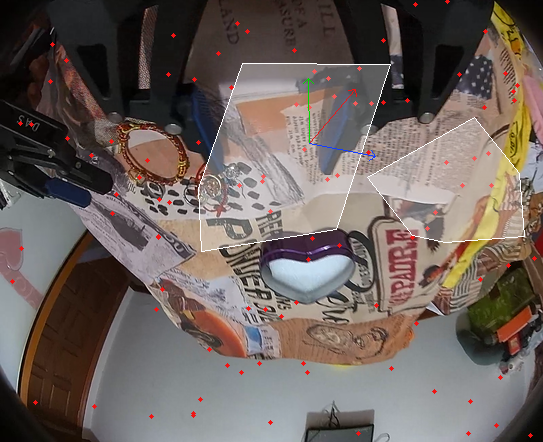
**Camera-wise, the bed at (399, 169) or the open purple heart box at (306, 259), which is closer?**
The bed

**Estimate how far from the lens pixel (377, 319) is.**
38.2 cm

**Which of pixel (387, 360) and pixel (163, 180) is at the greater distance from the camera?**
Pixel (387, 360)

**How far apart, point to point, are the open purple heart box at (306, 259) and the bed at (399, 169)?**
11.9 cm

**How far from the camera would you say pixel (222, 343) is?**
63.3 cm

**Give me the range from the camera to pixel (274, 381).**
106.4 cm

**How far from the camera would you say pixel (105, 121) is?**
10.0 cm

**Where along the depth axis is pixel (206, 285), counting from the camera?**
28.2 cm

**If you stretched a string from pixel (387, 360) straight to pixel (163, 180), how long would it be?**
149.2 cm

